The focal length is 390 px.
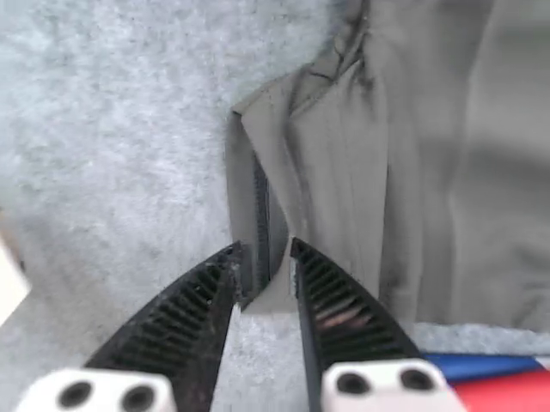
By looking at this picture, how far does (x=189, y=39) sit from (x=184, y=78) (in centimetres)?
1.4

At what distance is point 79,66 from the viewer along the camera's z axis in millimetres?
149

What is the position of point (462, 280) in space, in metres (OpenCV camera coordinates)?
(0.092, 0.038, 0.187)

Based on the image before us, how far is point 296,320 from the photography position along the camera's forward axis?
20.9 centimetres

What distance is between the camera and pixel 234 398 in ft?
0.783

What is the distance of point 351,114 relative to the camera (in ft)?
0.486

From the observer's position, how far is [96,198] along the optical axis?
174 mm

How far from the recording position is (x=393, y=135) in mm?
158

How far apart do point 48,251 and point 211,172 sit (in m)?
0.090

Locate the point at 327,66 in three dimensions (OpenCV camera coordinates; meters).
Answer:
(0.022, -0.051, 0.147)

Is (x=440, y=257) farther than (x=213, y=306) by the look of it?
Yes

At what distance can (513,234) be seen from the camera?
18.4cm

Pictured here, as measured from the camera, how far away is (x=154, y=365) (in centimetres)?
8.2

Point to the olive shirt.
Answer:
[344,154]

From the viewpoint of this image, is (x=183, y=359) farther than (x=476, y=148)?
No

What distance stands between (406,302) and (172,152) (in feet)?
0.413

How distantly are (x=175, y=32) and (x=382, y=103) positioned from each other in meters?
0.082

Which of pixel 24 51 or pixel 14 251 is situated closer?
pixel 24 51
